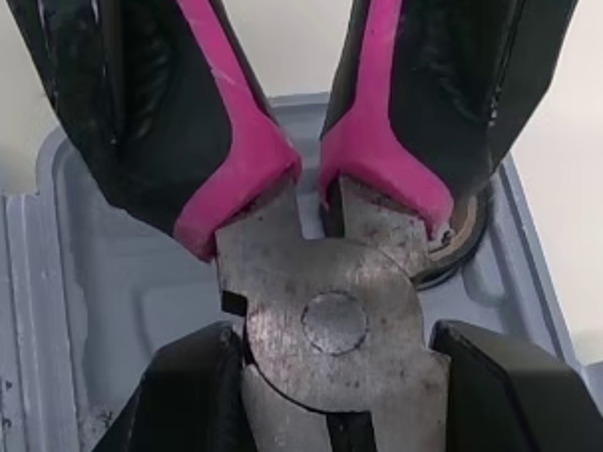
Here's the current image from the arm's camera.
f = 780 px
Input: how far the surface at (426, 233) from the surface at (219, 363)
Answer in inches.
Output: 1.2 inches
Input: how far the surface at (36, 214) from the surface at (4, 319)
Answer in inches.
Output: 1.1 inches
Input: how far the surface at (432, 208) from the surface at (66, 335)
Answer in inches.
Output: 4.4 inches
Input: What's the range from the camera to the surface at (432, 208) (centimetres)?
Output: 8.9 centimetres
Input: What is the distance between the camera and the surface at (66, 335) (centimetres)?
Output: 17.4 centimetres
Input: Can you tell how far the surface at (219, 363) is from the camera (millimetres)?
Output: 78 millimetres
